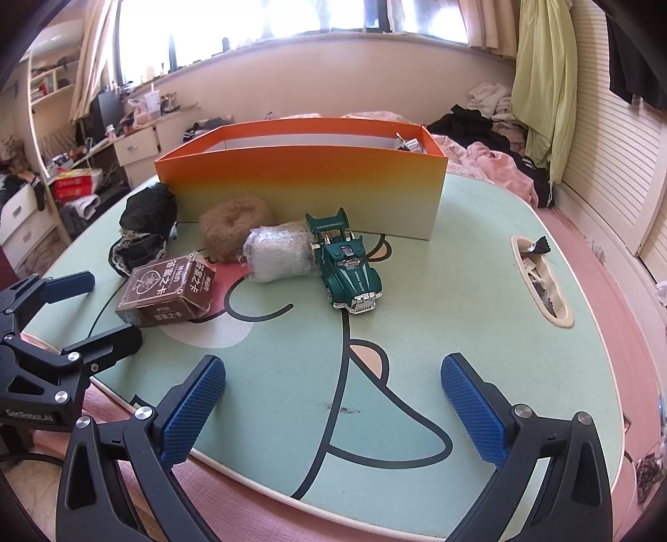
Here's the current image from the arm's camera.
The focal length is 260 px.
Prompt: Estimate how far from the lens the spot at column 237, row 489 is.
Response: Seen from the camera, the spot at column 237, row 489 lies at a depth of 83 millimeters.

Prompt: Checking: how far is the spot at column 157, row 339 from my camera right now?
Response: The spot at column 157, row 339 is at a depth of 137 millimeters.

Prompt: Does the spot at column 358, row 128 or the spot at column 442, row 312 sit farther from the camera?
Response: Depth comparison of the spot at column 358, row 128 and the spot at column 442, row 312: the farther is the spot at column 358, row 128.

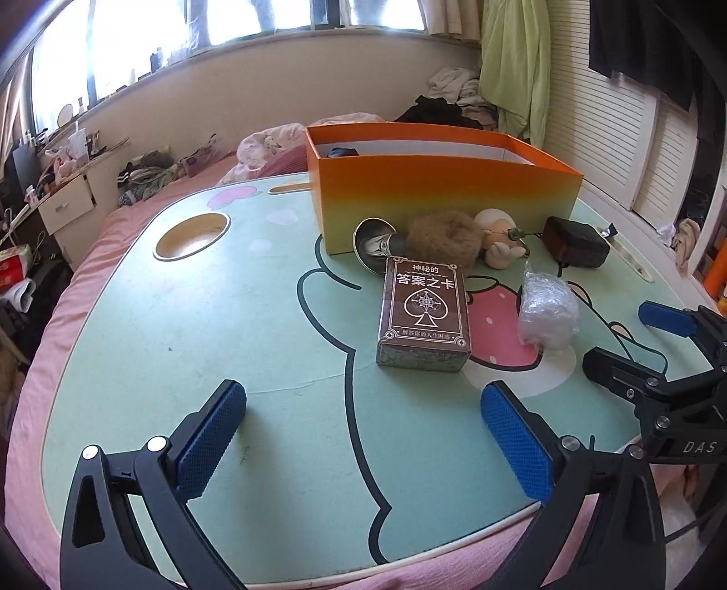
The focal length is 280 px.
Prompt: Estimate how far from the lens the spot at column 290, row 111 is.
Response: Seen from the camera, the spot at column 290, row 111 lies at a depth of 987 millimeters.

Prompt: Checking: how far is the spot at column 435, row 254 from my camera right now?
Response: The spot at column 435, row 254 is at a depth of 162 millimeters.

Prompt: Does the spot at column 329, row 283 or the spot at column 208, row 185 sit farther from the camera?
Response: Depth comparison of the spot at column 329, row 283 and the spot at column 208, row 185: the farther is the spot at column 208, row 185.

